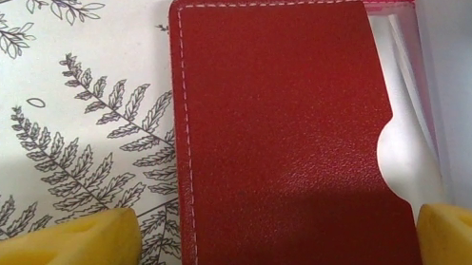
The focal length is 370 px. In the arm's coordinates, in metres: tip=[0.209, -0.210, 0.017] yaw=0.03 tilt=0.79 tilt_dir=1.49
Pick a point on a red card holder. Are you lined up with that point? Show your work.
Red card holder: pixel (277, 173)
Spot straight below the gripper: (277, 222)
Gap right in the image ~ 0.000 m
Gap up in the image ~ 0.012 m
Image right, in the arm's axes = (cos(yaw), sin(yaw)) = (cos(0.03), sin(0.03)) = (1.000, 0.030)
Image up, in the arm's axes = (-sin(yaw), cos(yaw)) = (-0.030, 1.000)
Move = gap right * image right + gap up * image up = 0.000 * (1.000, 0.030) + 0.012 * (-0.030, 1.000) = (0.000, 0.012) m
Goal = tip + move = (0.209, -0.210) + (0.000, 0.012) = (0.209, -0.198) m
Length of the move = sqrt(0.000**2 + 0.012**2) = 0.012 m
Lined up (within 0.02 m)? 0.012 < 0.02, so yes
